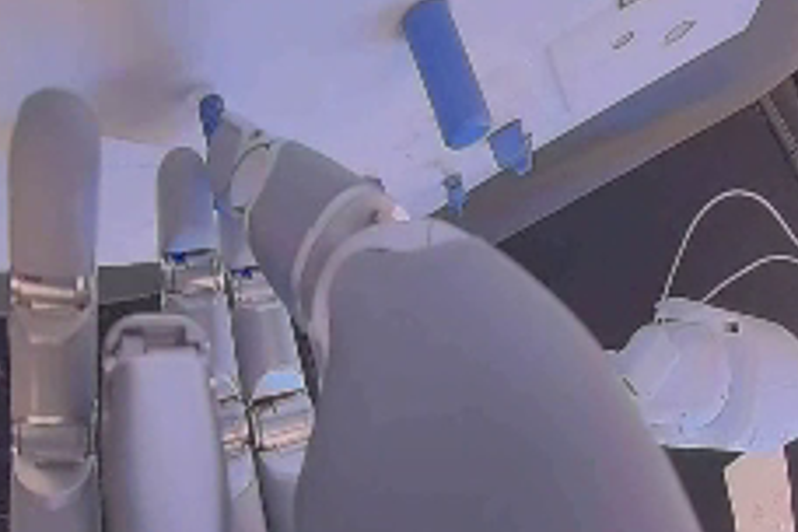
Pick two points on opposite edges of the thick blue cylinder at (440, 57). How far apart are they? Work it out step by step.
Actual size ≈ 4.1 cm
Edges: (420, 1), (472, 142)
Apparent size = √((472 - 420)² + (142 - 1)²) = 150 px
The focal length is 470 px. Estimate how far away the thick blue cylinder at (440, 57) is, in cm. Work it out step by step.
Depth = focal length × actual size / apparent size = 470 × 4.1 / 150 = 12.8 cm
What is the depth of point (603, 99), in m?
0.311
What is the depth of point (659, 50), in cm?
25.1
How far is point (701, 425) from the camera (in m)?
0.347
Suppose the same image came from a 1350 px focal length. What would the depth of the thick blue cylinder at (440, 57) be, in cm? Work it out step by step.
Depth = focal length × actual size / apparent size = 1350 × 4.1 / 150 = 36.9 cm
